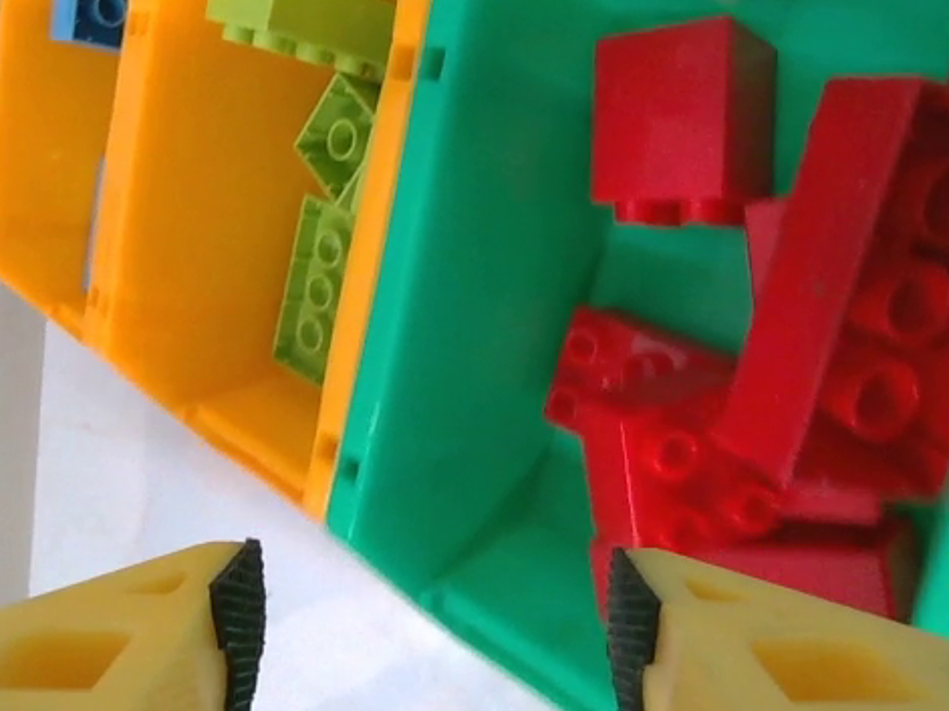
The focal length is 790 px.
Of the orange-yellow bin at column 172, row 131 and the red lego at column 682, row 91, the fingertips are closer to the red lego.
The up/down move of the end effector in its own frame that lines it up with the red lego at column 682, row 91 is 3.6 cm up.
